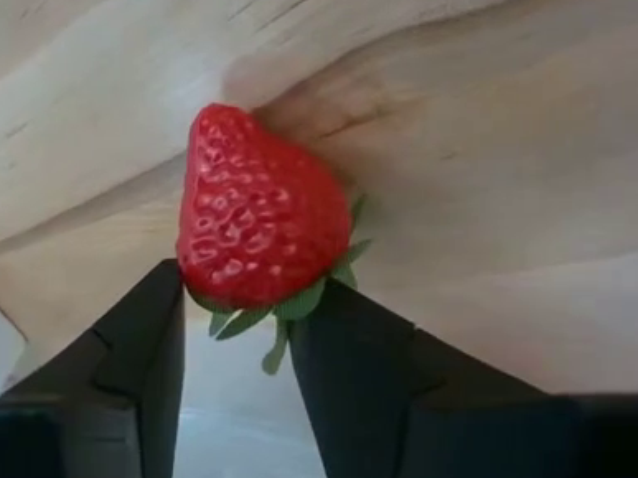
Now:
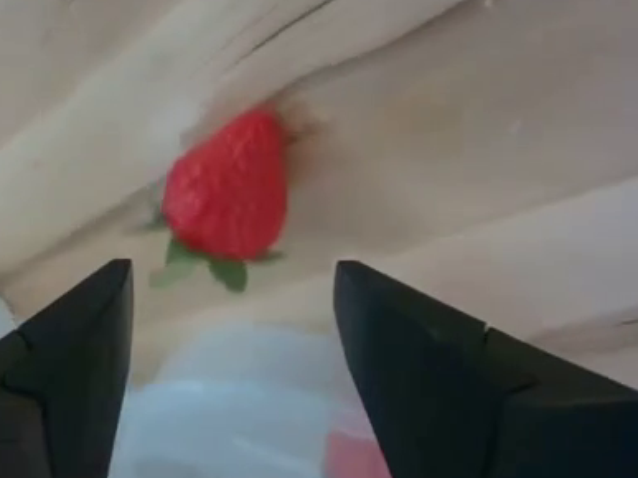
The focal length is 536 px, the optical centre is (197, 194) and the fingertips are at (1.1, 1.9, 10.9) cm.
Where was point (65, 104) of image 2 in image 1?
[45, 55]
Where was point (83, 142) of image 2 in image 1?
[69, 106]
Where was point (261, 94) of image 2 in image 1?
[312, 61]
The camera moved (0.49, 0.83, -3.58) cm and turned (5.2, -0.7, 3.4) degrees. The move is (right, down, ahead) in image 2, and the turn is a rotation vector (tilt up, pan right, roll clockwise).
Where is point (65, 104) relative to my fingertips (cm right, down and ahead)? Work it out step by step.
Match in image 1: (45, 55)
Lens distortion: small
Without the rotation = (45, 55) rotated by (-5.2, 0.7, -3.4) degrees = (48, 115)
Shift in x = 48 − 65 = -17 px
Pixels from centre = 48 − 197 = -149 px
Depth = (focal length × move right − pixels from centre × move ahead) ÷ shift = (536 × 0.49 − (-149) × (-3.58)) ÷ (-17) = (262.64 − 533.42) ÷ (-17) = -270.78 ÷ (-17) = 15.9 cm
Right of the camera = (x − centre x) × depth ÷ focal length = (65 − 197) × 15.9 ÷ 536 = -3.9 cm
Down from the camera = (y − centre y) × depth ÷ focal length = (104 − 194) × 15.9 ÷ 536 = -2.7 cm
From the fingertips = (right, down, depth) − fingertips = (-3.9, -2.7, 15.9) − (1.1, 1.9, 10.9) = (-5.0, -4.6, 5.0) cm
Would closing now pinch that exact spot? no
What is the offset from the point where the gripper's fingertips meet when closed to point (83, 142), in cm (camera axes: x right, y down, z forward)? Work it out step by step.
Match in image 1: (69, 106)
Lens distortion: small
Without the rotation = (69, 106) rotated by (-5.2, 0.7, -3.4) degrees = (74, 163)
Shift in y = 163 − 142 = 21 px
Pixels from centre = 163 − 194 = -31 px
Depth = (focal length × move down − pixels from centre × move ahead) ÷ shift = (536 × 0.83 − (-31) × (-3.58)) ÷ 21 = (444.88 − 110.98) ÷ 21 = 333.9 ÷ 21 = 15.9 cm
Right of the camera = (x − centre x) × depth ÷ focal length = (83 − 197) × 15.9 ÷ 536 = -3.4 cm
Down from the camera = (y − centre y) × depth ÷ focal length = (142 − 194) × 15.9 ÷ 536 = -1.5 cm
From the fingertips = (right, down, depth) − fingertips = (-3.4, -1.5, 15.9) − (1.1, 1.9, 10.9) = (-4.5, -3.4, 5.0) cm
Would closing now pinch that exact spot? no
